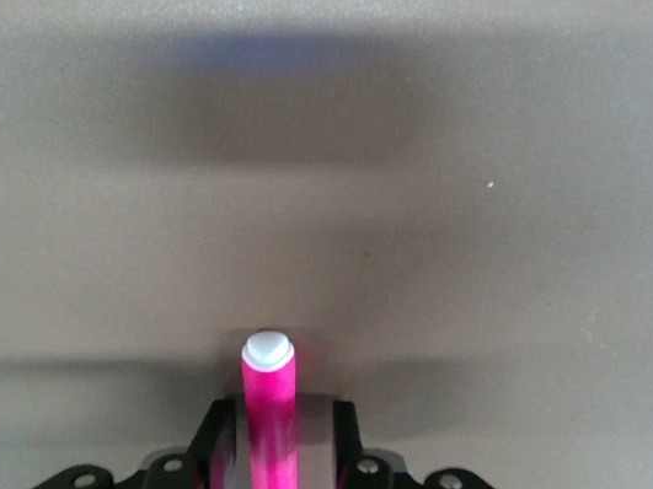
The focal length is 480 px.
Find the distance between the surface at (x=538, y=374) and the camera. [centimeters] 15.6 cm
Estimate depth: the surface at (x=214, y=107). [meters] 0.120 m
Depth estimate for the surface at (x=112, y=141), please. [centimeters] 12.2 cm
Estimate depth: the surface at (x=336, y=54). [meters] 0.117 m
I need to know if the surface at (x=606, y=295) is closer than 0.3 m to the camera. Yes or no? Yes
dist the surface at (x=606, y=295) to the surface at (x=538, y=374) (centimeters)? 3.3 cm
